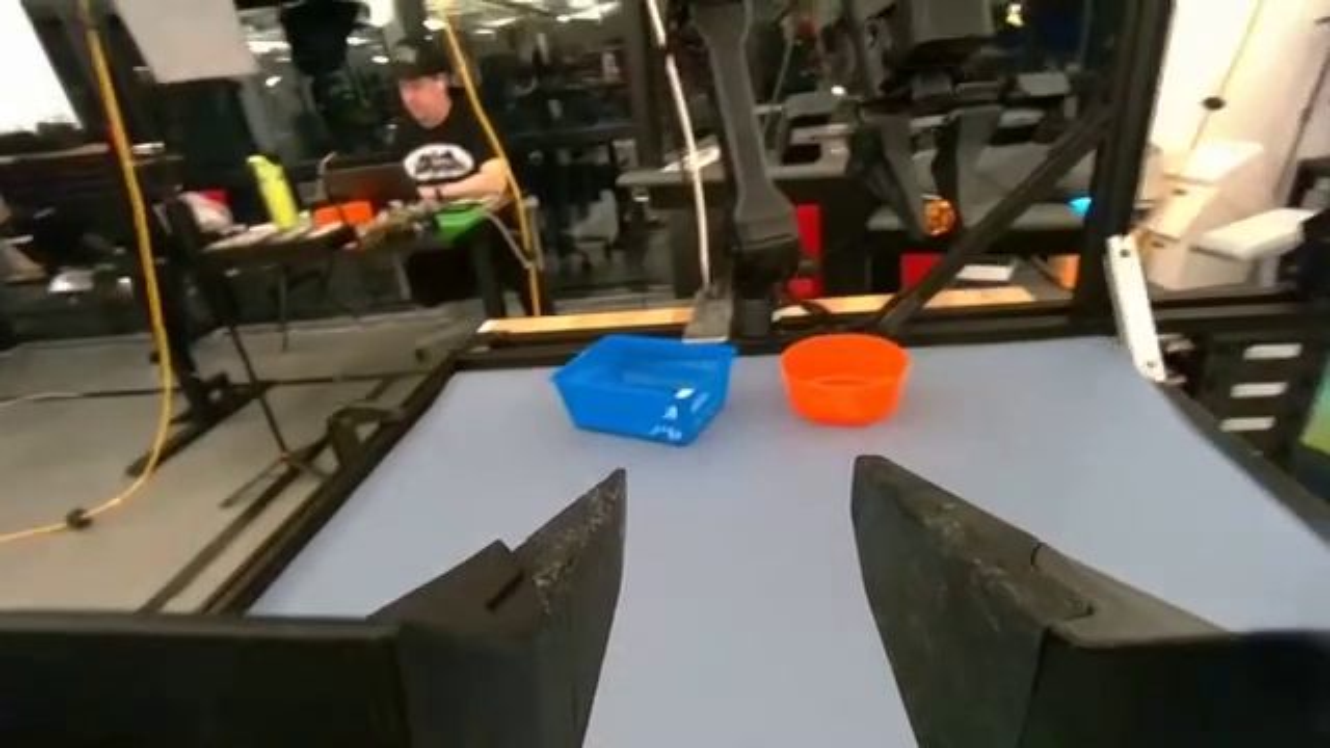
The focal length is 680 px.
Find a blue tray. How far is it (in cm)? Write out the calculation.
Position in the image: (676, 372)
Opposite edges: (551, 379), (727, 398)
Size in pixels = √((727 - 551)² + (398 - 379)²) = 177 px
Actual size ≈ 17.1 cm
Distance from the camera = focal length · actual size / size in pixels = 680 · 17.1 / 177 = 65.7 cm
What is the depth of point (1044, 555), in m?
0.072
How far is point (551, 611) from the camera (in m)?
0.064
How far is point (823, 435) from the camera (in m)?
0.606
